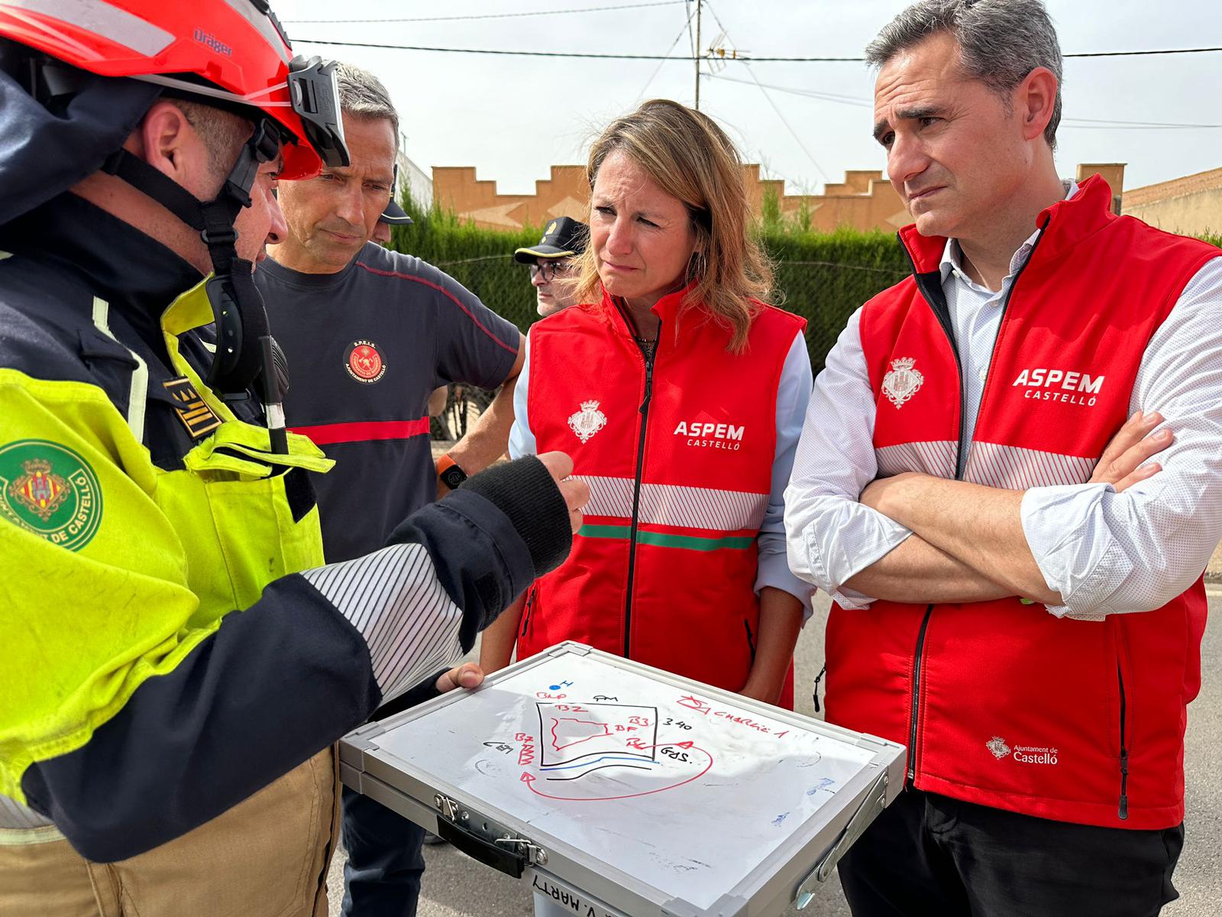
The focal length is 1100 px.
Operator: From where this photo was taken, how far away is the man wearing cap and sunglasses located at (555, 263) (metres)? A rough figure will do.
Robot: Approximately 3.2 m
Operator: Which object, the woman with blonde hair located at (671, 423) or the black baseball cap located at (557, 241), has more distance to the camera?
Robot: The black baseball cap
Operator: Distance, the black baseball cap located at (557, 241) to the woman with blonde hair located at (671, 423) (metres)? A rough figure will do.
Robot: Approximately 2.0 m
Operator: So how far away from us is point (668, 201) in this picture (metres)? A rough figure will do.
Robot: Approximately 1.3 m
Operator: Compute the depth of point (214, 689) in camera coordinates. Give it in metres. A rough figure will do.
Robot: Approximately 0.7 m
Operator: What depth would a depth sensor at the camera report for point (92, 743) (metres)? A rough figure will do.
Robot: Approximately 0.7 m
